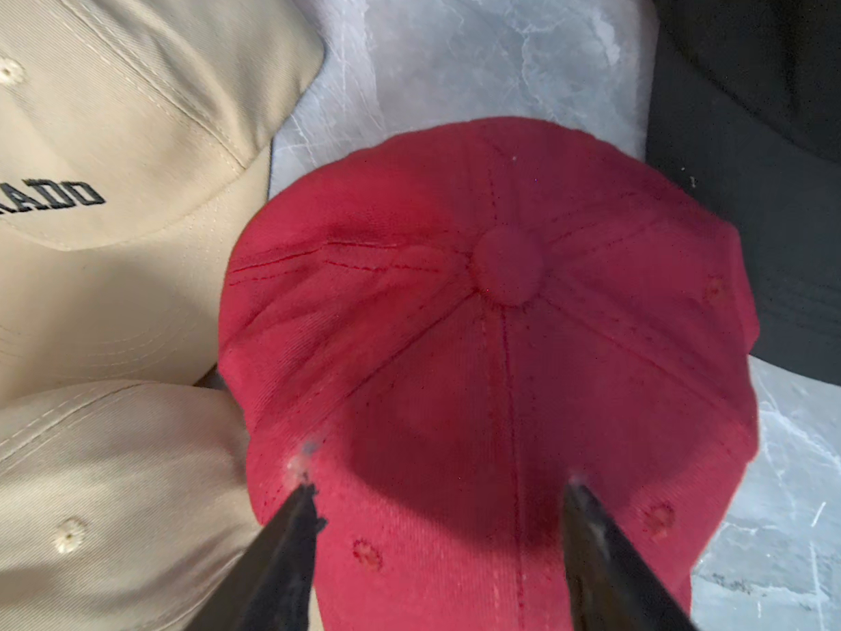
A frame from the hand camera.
After mirroring the image left-to-right, would the beige cap @ x=54, y=42 sit to the right or left of the red cap @ x=492, y=327? Answer: Right
Would the red cap @ x=492, y=327 take up more of the picture if it were relocated to the beige cap @ x=54, y=42's position? Answer: No
Which edge of the photo, right or left, is the beige cap @ x=54, y=42 farther from? Answer: Right
Measuring distance in pixels from the image's bottom edge, which of the beige cap @ x=54, y=42 or the red cap @ x=492, y=327 is closer? Answer: The red cap
If depth keying removed only the more distant of the beige cap @ x=54, y=42 and the red cap @ x=492, y=327, would the red cap @ x=492, y=327 stay in the picture? Answer: Yes
